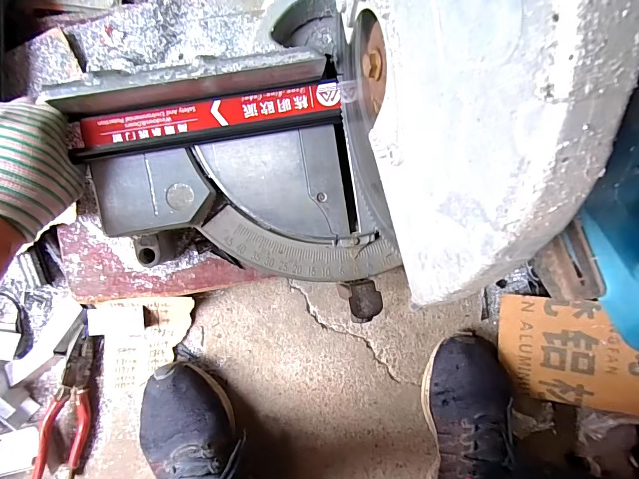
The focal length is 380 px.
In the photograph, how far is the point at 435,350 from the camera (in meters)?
0.528

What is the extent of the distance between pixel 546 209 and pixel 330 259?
282 millimetres

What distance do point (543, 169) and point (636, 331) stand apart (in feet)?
0.429

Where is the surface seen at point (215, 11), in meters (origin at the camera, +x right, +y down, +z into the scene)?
(-0.098, -0.212, 0.351)

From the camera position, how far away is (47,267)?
425 mm

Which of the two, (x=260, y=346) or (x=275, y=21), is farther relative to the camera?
(x=260, y=346)

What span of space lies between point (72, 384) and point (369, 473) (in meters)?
0.405

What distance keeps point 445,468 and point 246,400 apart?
0.849 feet

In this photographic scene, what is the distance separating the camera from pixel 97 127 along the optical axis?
31.7 centimetres

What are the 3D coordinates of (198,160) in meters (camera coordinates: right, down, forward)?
(-0.117, -0.076, 0.357)

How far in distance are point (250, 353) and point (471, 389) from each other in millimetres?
277

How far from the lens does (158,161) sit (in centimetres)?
34.8

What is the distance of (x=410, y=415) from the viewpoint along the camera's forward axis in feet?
1.755

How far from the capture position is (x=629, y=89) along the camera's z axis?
109mm

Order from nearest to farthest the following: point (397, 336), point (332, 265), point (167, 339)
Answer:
point (332, 265) < point (167, 339) < point (397, 336)

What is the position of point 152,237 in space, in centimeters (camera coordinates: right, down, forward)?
(-16.4, -0.2, 36.0)

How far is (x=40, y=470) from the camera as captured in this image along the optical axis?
42.4 centimetres

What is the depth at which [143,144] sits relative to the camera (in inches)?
12.96

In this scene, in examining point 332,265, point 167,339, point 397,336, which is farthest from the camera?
point 397,336

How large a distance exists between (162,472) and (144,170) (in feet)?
1.135

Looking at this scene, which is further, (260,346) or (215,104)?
(260,346)

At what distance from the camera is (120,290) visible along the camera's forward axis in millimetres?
419
